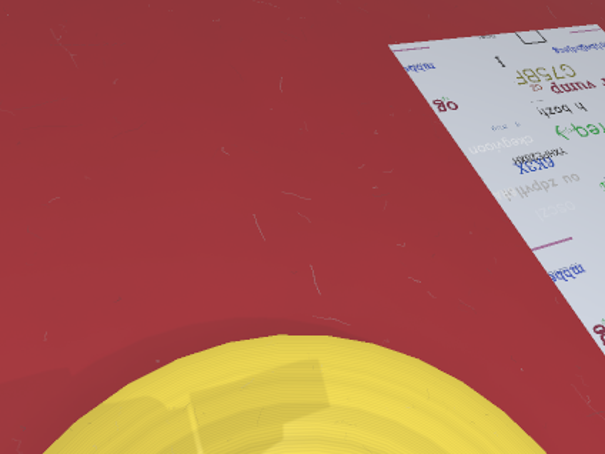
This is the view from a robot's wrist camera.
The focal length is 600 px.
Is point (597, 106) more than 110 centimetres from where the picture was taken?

Nope.

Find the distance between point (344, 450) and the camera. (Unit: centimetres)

24.1

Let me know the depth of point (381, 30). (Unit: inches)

17.1

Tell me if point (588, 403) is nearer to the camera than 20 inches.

Yep.

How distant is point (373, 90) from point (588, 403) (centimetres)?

22.6

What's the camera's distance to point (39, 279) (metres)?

0.272

